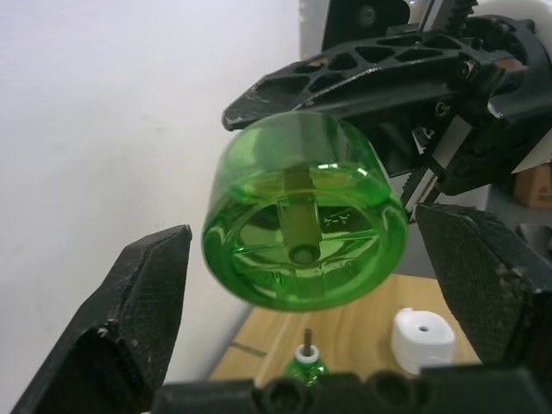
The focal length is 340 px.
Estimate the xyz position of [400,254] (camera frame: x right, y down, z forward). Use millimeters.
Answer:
(35, 14, 97)

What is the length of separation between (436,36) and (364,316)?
1.395ft

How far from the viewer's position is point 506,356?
65 millimetres

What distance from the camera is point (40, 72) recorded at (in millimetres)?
250

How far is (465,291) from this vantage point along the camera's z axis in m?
0.078

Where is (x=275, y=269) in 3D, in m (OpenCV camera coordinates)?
(0.000, 0.019, 0.101)

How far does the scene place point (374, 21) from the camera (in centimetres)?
13.1

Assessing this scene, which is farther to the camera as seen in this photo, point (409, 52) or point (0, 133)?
point (0, 133)

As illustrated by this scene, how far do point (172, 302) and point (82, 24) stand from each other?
0.290 metres

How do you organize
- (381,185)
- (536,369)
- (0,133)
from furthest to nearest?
1. (0,133)
2. (381,185)
3. (536,369)

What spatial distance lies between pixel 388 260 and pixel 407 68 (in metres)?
0.054

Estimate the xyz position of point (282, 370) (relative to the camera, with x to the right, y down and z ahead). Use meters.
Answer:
(0.006, 0.181, 0.374)

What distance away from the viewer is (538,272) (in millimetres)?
62

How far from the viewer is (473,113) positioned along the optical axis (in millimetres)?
107

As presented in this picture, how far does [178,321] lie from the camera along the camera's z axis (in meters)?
0.086

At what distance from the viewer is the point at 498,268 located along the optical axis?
66 mm

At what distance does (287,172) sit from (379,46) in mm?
51

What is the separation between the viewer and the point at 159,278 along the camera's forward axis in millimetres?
78

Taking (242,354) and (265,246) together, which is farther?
(242,354)

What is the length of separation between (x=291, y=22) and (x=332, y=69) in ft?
2.347

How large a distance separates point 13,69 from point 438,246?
0.935ft

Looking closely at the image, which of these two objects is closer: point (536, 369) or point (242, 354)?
point (536, 369)

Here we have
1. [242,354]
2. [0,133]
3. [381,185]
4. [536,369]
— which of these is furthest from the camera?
[242,354]
